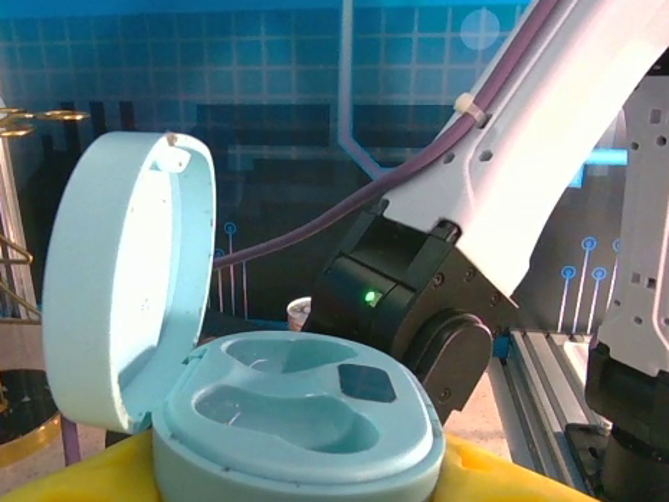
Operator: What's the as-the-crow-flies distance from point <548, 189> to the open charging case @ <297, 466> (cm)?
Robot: 23.3cm
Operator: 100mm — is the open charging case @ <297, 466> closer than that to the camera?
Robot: yes
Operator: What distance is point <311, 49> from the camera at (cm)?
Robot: 68.5cm
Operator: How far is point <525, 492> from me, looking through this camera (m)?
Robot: 0.070m
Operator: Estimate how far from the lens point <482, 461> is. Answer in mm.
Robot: 78mm
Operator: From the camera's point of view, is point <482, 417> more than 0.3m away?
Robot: yes
